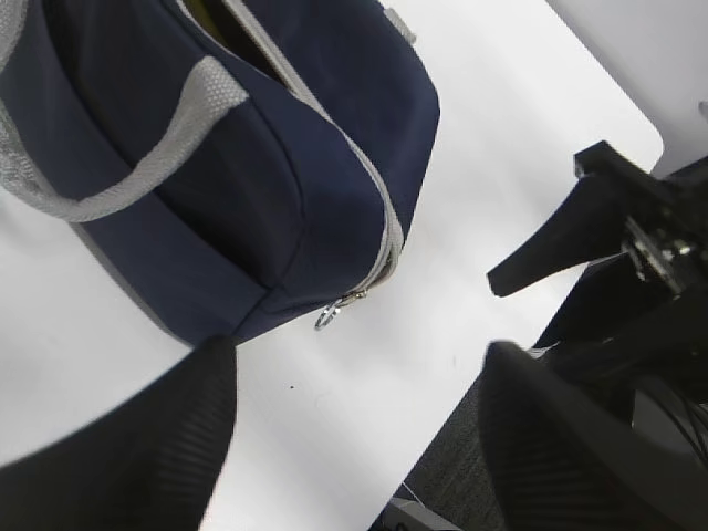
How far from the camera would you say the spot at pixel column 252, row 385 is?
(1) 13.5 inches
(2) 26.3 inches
(1) 13.5 inches
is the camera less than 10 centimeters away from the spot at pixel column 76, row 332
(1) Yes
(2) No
(2) No
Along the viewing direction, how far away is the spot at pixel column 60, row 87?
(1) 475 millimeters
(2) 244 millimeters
(2) 244 millimeters
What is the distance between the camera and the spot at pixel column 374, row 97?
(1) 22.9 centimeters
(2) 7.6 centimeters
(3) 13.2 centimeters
(1) 22.9 centimeters
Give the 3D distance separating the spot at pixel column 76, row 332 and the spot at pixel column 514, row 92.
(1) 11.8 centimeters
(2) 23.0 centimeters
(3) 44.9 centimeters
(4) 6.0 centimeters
(3) 44.9 centimeters
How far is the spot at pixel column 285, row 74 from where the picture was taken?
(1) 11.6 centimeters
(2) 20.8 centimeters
(2) 20.8 centimeters
